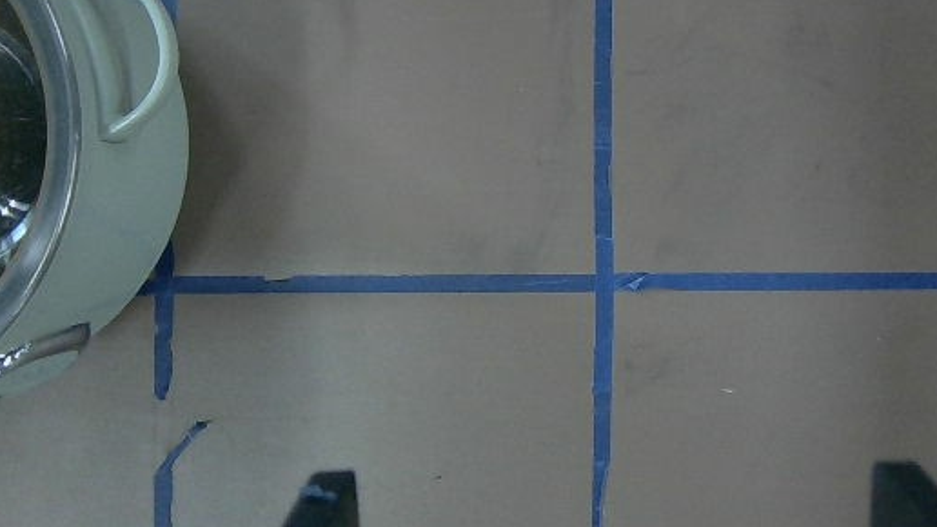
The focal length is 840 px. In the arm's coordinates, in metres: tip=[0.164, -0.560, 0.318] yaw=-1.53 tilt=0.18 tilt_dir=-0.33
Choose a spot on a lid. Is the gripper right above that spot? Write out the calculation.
Lid: at (4, 111)
Where the gripper would land: (538, 319)
Offset right in the picture: about -0.267 m
Offset up in the picture: about 0.114 m
Picture right, in the arm's axes = (cos(yaw), sin(yaw)) = (cos(-1.53), sin(-1.53)) = (0.041, -0.999)
Picture up, in the arm's axes = (-sin(yaw), cos(yaw)) = (0.999, 0.041)
Move = offset right * picture right + offset up * picture up = -0.267 * (0.041, -0.999) + 0.114 * (0.999, 0.041) = (0.103, 0.271) m
Target = tip + move = (0.164, -0.560) + (0.103, 0.271) = (0.267, -0.289) m
Distance to move = sqrt(0.103^2 + 0.271^2) = 0.290 m
Lined up (within 0.02 m)? 0.290 >= 0.02, so no
